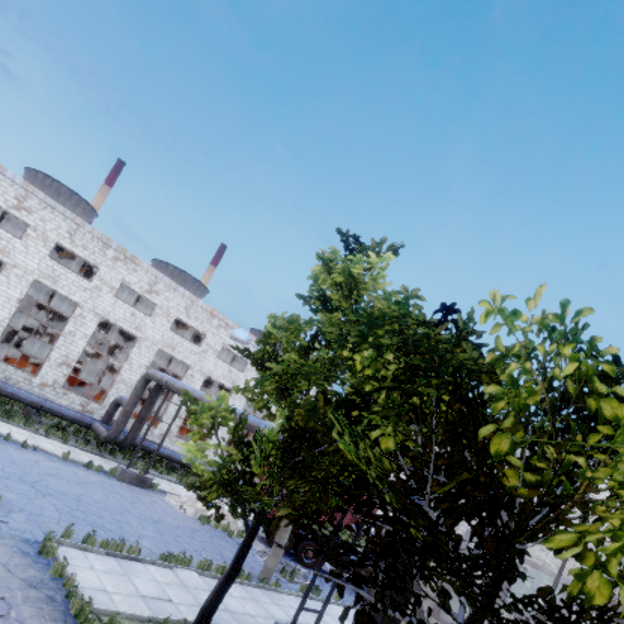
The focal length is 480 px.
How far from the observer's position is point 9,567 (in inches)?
363

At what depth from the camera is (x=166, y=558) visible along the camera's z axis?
14.0 m

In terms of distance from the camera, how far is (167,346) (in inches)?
1295

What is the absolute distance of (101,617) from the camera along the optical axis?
9196mm

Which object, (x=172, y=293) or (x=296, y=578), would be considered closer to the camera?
(x=296, y=578)

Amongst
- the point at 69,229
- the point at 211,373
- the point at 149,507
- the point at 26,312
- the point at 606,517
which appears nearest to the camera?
the point at 606,517

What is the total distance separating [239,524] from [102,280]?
1720 centimetres

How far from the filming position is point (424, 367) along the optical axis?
21.3 ft

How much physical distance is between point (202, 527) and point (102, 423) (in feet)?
34.0

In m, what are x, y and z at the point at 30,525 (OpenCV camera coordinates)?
(-7.53, 5.74, 11.70)

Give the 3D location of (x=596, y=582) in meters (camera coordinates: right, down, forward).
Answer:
(2.39, 2.32, 4.11)

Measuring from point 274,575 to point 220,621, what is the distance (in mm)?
7041

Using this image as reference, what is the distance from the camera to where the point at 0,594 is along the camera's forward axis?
317 inches

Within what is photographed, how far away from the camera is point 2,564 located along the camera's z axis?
9.18 meters

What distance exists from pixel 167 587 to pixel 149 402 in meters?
13.6

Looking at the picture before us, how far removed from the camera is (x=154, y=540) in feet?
50.7

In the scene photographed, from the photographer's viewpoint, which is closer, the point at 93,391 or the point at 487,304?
the point at 487,304

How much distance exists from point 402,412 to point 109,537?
12.0 metres

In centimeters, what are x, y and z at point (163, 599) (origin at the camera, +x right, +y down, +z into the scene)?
(-384, 745, 1141)

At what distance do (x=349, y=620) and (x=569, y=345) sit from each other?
18167 mm

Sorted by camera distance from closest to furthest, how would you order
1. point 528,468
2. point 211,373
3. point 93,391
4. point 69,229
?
point 528,468 → point 69,229 → point 93,391 → point 211,373

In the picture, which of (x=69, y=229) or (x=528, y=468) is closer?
(x=528, y=468)

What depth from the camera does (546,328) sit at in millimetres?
4281
